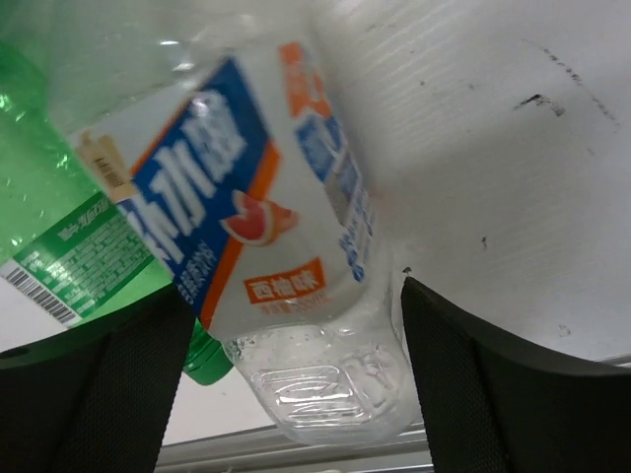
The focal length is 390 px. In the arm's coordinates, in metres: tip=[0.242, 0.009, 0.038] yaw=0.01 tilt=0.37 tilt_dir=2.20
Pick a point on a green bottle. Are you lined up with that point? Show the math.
Green bottle: pixel (49, 197)
Going straight down, the gripper lands at: (316, 243)
Offset right in the picture ~ -0.083 m
Offset up in the picture ~ 0.037 m
Picture right, in the arm's axes = (cos(yaw), sin(yaw)) = (cos(0.01), sin(0.01)) = (1.000, 0.010)
Picture up, in the arm's axes = (-sin(yaw), cos(yaw)) = (-0.010, 1.000)
Move = offset right * picture right + offset up * picture up = -0.083 * (1.000, 0.010) + 0.037 * (-0.010, 1.000) = (-0.083, 0.036) m
New position = tip + move = (0.242, 0.009) + (-0.083, 0.036) = (0.159, 0.045) m
Length of the move = sqrt((-0.083)**2 + 0.036**2) = 0.090 m
Lined up (within 0.02 m)? 0.090 >= 0.02, so no
